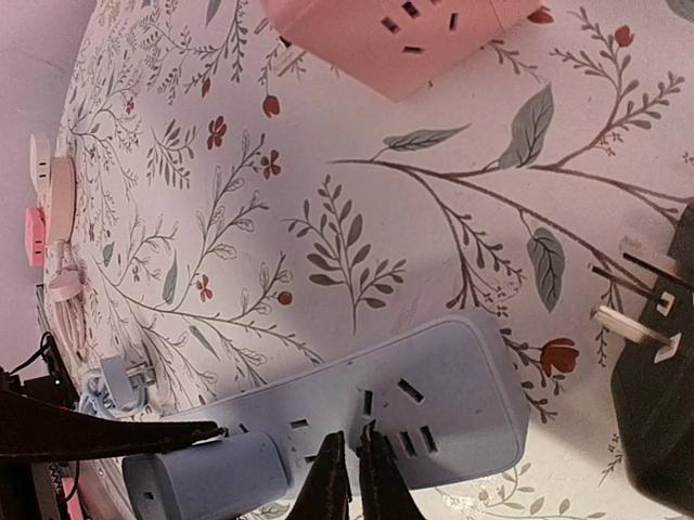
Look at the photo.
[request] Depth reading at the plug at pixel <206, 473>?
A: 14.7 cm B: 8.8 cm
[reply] B
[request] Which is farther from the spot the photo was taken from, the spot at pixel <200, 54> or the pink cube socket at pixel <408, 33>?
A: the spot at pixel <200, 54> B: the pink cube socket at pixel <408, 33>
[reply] A
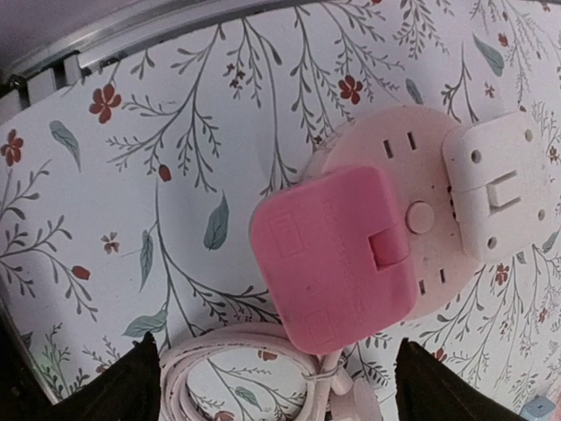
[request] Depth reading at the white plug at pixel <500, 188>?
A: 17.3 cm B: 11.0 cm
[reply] B
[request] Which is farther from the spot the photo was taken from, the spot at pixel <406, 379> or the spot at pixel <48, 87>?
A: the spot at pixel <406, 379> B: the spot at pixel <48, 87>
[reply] B
